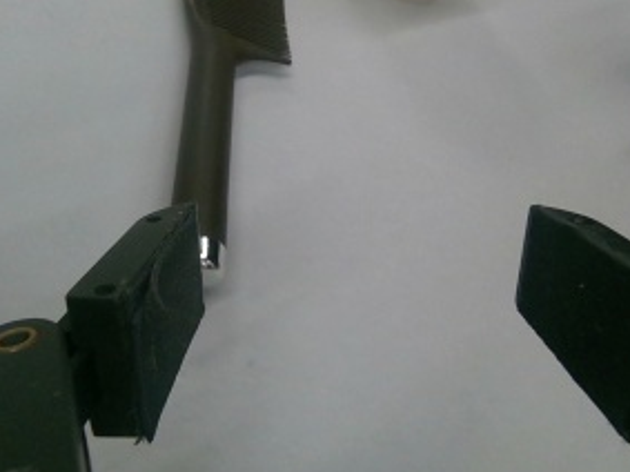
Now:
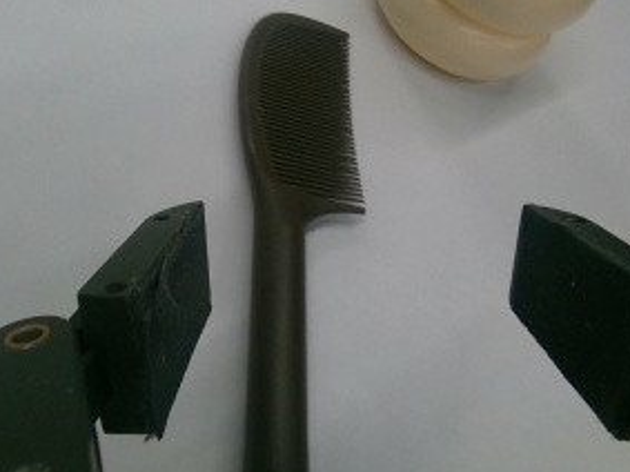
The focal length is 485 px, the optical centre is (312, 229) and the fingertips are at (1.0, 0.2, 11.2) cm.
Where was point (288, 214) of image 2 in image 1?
[220, 56]
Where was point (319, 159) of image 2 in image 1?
[251, 12]
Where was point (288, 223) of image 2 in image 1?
[219, 63]
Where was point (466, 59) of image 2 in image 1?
out of view
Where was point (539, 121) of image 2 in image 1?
[459, 29]
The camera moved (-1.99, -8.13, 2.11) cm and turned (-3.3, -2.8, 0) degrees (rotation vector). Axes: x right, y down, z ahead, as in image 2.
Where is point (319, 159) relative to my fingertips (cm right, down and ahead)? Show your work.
Match in image 1: (251, 12)
Lens distortion: small
With the camera's turn undone = (251, 12) rotated by (3.3, 2.8, 0) degrees = (274, -21)
Shift in y = -21 - 159 = -180 px
Pixels from centre = -21 - 229 = -250 px
Depth = (focal length · move down - pixels from centre · move ahead) / shift = (485 · (-8.13) - (-250) · 2.11) / (-180) = (-3943.05 - (-527.5)) / (-180) = -3415.55 / (-180) = 19.0 cm
Right of the camera = (x - centre x) · depth / focal length = (319 - 312) · 19.0 / 485 = 0.3 cm
Down from the camera = (y - centre y) · depth / focal length = (159 - 229) · 19.0 / 485 = -2.7 cm
Offset = (right, down, depth) - fingertips = (0.3, -2.7, 19.0) - (1.0, 0.2, 11.2) = (-0.7, -2.9, 7.8) cm
If I closed now, would that point be between the fingertips? no
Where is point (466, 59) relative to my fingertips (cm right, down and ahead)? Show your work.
Match in image 1: out of view, so can't triangulate
Estimated depth ≈ 24.0 cm
Right of the camera = (x - centre x) · depth / focal length = (466 - 312) · 24.0 / 485 = 7.6 cm
Down from the camera = (y - centre y) · depth / focal length = (59 - 229) · 24.0 / 485 = -8.4 cm
Offset = (right, down, depth) - fingertips = (7.6, -8.4, 24.0) - (1.0, 0.2, 11.2) = (6.6, -8.6, 12.8) cm
If I closed now, would that point be between the fingertips? no
